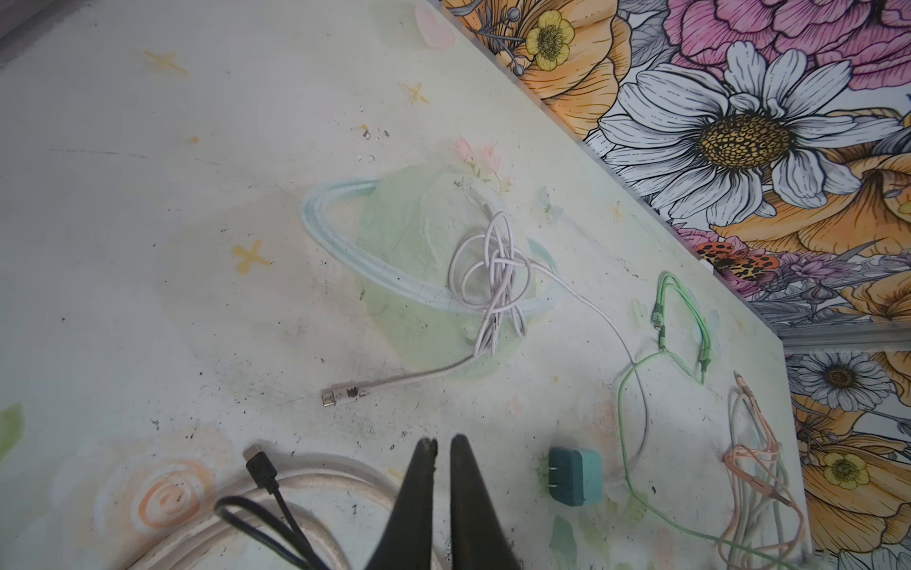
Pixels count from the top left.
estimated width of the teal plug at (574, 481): 4.9 cm
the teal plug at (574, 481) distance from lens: 27.9 cm
